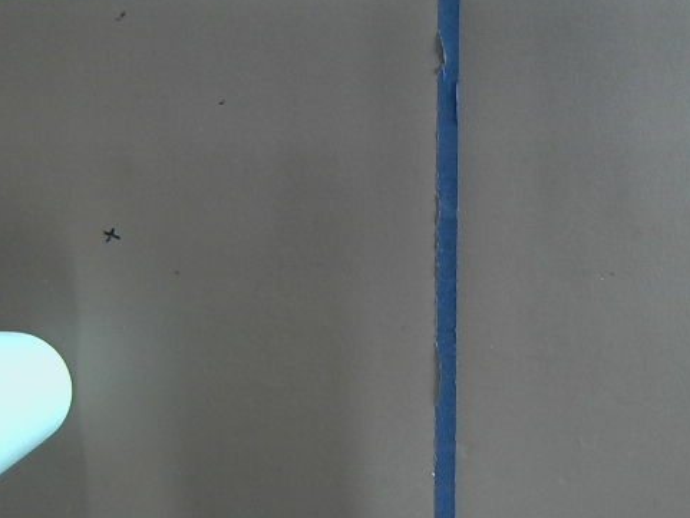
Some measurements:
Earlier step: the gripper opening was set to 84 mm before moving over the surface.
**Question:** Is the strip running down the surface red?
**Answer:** No, it's blue.

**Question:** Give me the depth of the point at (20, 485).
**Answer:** 13.5 inches.

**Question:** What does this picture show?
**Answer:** A plain grey-brown surface with a blue strip running down it, a few small dark marks, and a pale rounded object at the left edge.

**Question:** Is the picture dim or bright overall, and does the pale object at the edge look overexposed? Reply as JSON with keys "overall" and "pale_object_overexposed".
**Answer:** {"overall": "dim", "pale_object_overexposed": true}

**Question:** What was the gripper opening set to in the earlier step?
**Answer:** The gripper opening was set to 84 mm.

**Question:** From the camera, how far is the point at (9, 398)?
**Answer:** 11.0 inches.

